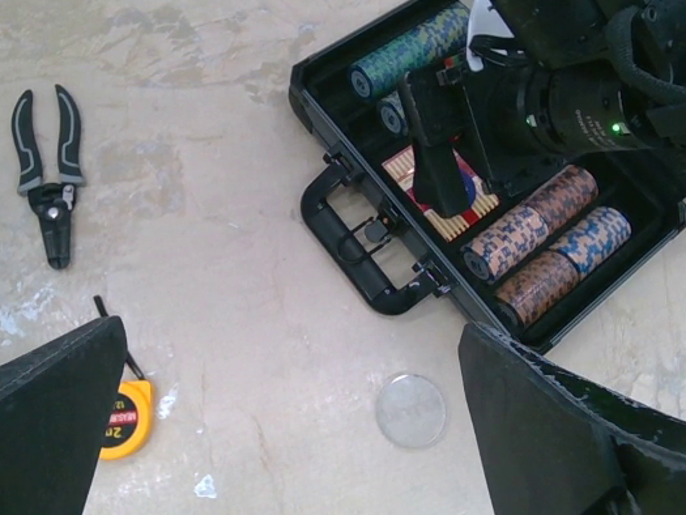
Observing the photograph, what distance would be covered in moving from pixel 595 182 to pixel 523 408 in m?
0.498

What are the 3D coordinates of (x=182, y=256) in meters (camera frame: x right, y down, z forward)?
(-0.139, -0.001, 0.483)

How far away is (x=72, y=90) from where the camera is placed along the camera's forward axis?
51.5cm

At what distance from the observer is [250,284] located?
0.484 metres

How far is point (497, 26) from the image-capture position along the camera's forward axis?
0.345 m

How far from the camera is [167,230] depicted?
48.8 cm

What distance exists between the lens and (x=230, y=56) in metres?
0.549

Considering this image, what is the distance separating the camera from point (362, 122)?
52.5cm

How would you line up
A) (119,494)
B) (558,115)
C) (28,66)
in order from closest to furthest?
1. (558,115)
2. (119,494)
3. (28,66)

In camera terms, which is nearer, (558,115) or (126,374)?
(558,115)

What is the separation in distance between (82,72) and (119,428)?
333 millimetres

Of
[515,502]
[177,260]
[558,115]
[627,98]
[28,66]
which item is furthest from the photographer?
[28,66]

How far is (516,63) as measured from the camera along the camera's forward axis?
1.125 feet

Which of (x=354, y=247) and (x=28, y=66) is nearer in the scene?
(x=354, y=247)

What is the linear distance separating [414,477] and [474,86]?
0.301m

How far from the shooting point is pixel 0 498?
0.291 feet

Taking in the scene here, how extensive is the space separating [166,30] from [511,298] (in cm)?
41.5

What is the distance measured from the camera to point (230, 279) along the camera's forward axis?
1.584 ft

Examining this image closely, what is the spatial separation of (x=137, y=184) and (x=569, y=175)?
15.19 inches

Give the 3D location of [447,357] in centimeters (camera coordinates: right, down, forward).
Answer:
(8.8, 8.5, 48.8)

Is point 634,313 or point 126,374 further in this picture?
point 634,313

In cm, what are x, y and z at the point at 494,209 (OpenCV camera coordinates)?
(13.5, -4.3, 50.8)

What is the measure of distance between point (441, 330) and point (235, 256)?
0.620 ft
